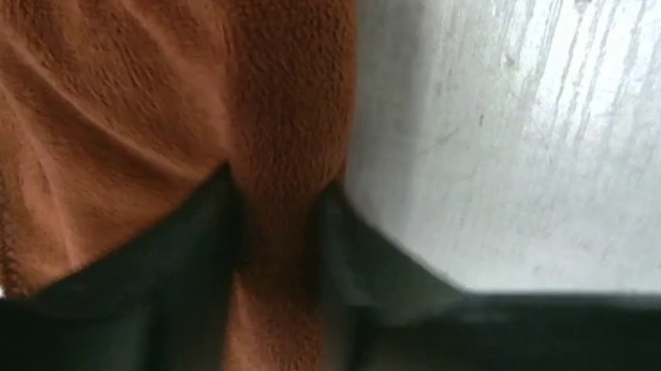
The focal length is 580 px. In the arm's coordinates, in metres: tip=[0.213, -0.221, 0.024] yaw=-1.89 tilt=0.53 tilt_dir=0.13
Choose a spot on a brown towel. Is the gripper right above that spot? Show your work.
Brown towel: at (50, 66)
Where the gripper would land: (276, 184)
Gap right in the picture ≈ -0.051 m
Gap up in the picture ≈ 0.031 m
Picture right, in the arm's axes = (cos(yaw), sin(yaw)) = (cos(-1.89), sin(-1.89)) = (-0.314, -0.949)
Picture up, in the arm's axes = (-sin(yaw), cos(yaw)) = (0.949, -0.314)
Move = gap right · picture right + gap up · picture up = -0.051 · (-0.314, -0.949) + 0.031 · (0.949, -0.314) = (0.045, 0.039) m
New position = tip + move = (0.213, -0.221) + (0.045, 0.039) = (0.258, -0.182) m
Length of the move = √(0.045² + 0.039²) = 0.060 m
Lined up (within 0.02 m)? 0.060 ≥ 0.02, so no
